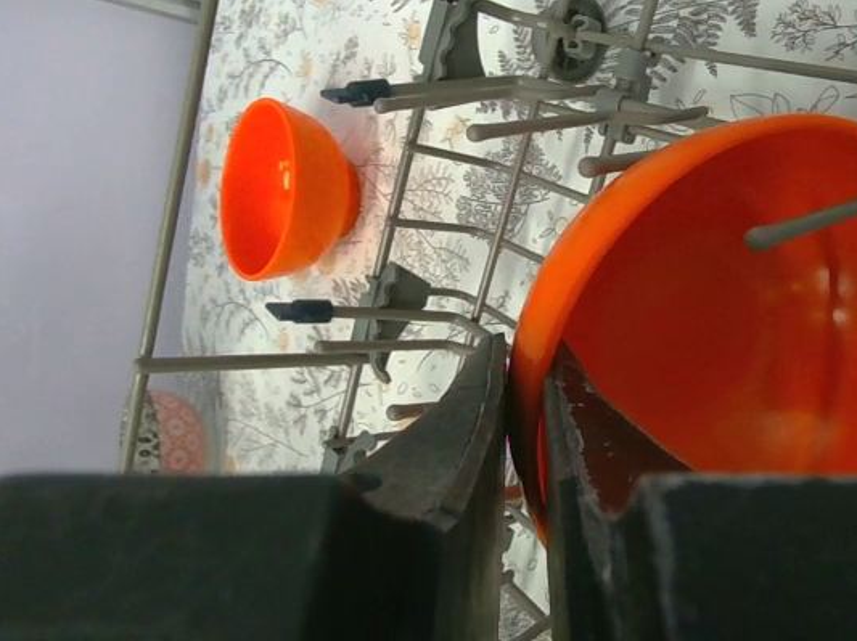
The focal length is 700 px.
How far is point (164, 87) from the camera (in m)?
0.691
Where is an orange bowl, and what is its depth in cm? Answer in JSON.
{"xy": [309, 190], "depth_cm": 39.2}
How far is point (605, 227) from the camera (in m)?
0.121
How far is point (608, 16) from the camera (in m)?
0.298
